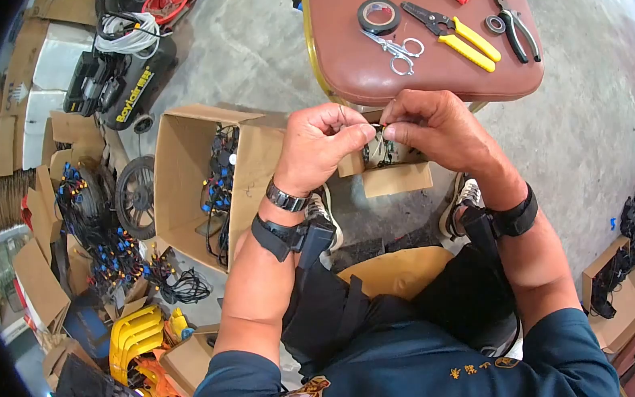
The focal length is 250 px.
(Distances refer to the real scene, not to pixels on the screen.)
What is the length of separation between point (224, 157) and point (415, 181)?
0.633 meters

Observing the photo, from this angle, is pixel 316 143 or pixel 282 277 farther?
pixel 282 277

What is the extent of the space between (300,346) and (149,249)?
0.994 meters

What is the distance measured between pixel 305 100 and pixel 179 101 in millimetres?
617

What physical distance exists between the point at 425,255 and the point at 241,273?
15.21 inches

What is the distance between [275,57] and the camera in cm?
77.7

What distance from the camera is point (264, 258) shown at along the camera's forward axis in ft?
0.981

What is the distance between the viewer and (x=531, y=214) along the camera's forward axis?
0.645 feet

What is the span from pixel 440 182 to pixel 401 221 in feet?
0.600

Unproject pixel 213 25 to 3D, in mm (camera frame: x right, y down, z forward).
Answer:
(-483, -737, 814)

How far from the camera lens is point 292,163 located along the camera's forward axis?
0.835 feet

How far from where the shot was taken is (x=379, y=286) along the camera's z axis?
1.710 feet

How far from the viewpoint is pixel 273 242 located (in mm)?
285

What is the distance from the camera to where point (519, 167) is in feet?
2.098

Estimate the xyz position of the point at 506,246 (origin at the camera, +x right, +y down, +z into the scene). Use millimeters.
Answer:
(235, 63, 241)

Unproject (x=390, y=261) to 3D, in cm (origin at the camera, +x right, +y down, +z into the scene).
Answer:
(16.3, 14.4, 53.2)

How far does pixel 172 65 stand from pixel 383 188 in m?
1.069

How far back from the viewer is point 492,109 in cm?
61.4

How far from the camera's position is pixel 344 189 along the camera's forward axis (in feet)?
2.657

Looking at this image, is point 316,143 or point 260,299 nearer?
point 316,143
